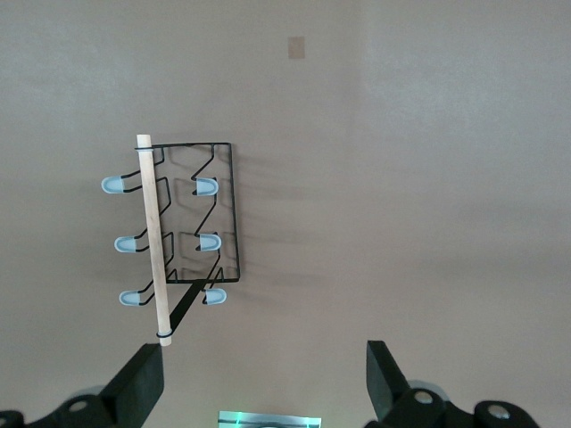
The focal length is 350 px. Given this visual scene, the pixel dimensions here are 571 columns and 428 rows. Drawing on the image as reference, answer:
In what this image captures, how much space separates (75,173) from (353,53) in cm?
46.6

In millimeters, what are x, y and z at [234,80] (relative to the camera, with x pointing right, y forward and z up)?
(-80, 509, 203)

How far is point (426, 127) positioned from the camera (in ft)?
1.71

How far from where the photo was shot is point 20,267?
582 millimetres

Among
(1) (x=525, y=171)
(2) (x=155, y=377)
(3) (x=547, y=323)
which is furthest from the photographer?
(3) (x=547, y=323)

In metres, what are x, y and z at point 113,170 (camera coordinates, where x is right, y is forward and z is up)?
(-0.275, 0.543, 0.075)

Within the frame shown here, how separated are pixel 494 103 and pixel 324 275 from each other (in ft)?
1.22

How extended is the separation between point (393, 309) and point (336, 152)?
0.28 m

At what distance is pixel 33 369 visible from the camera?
628mm

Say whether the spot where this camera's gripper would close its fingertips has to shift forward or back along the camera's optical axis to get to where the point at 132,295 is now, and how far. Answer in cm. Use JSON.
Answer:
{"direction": "forward", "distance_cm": 27.0}

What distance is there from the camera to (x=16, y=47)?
1.645 feet

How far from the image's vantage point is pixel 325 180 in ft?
1.78

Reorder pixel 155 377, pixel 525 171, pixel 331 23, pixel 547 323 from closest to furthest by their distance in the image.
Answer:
pixel 155 377
pixel 331 23
pixel 525 171
pixel 547 323

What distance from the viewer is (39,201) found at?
0.56 meters

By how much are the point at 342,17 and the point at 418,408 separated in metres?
0.52

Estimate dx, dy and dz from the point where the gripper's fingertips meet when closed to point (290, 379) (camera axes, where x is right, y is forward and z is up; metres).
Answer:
(0.014, 0.462, -0.232)

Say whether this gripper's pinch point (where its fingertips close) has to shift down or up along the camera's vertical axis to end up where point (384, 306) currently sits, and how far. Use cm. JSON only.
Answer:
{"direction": "down", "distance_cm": 8.9}

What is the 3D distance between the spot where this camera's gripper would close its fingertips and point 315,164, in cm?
40.3

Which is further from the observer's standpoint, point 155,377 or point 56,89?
point 56,89

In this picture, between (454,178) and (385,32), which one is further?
(454,178)

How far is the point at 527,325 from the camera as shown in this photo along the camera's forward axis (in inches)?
23.50

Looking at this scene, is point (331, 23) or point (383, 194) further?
point (383, 194)

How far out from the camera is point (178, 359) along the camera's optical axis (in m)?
0.62

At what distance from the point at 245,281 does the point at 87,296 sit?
277mm

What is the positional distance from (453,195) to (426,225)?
6.2cm

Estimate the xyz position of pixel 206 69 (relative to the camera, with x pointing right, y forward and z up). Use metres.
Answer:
(-0.120, 0.505, 0.219)

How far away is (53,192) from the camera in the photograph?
1.808 ft
